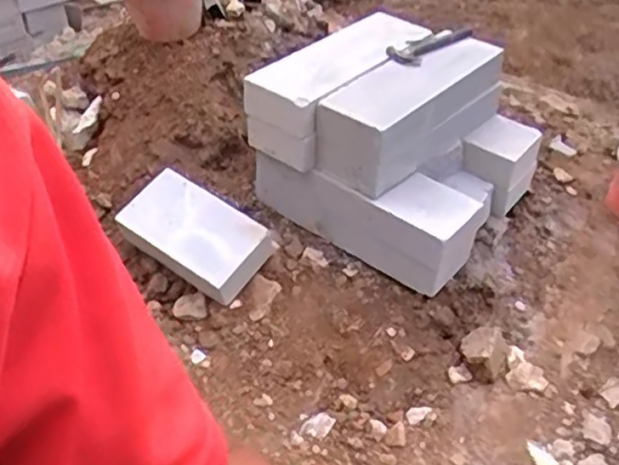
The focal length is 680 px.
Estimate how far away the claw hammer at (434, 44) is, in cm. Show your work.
Edge pixels: (388, 56), (472, 32)
Real size across the view ≈ 23.0 cm
Apparent size = sqrt((472 - 388)^2 + (56 - 32)^2) = 87 px
Depth = focal length * real size / apparent size = 680 * 23.0 / 87 = 179.8 cm
